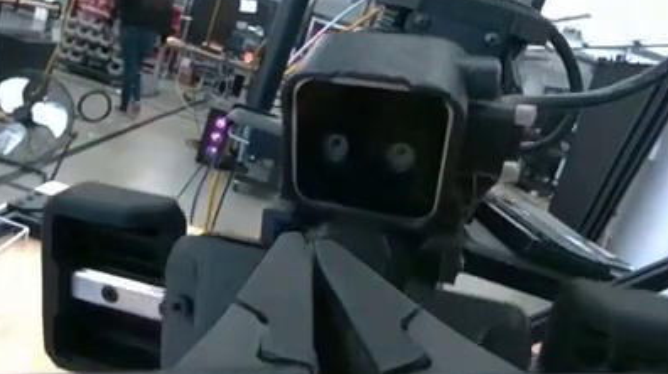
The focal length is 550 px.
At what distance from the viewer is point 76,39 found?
14.704 feet

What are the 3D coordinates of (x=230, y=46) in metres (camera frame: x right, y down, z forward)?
(-0.955, -1.291, 4.894)

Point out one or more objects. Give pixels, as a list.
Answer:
- person (137, 19)

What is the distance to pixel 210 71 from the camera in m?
4.959

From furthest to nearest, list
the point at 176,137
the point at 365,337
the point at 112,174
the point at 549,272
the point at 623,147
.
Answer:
1. the point at 176,137
2. the point at 623,147
3. the point at 112,174
4. the point at 549,272
5. the point at 365,337

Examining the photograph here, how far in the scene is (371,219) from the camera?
164mm

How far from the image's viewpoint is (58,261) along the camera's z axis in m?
0.161

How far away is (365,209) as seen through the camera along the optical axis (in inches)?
6.45

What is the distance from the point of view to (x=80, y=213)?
0.156 m

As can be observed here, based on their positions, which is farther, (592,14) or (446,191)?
(592,14)

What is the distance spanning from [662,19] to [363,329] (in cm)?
458.2

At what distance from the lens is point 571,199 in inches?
156.24

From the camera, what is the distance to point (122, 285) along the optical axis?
6.38 inches

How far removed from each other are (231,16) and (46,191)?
4531 millimetres

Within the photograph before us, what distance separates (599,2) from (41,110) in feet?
12.821

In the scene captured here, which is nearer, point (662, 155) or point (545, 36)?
point (545, 36)

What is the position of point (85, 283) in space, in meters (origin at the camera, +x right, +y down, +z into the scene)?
(-0.078, 0.030, 0.163)

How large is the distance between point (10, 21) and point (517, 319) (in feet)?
16.030
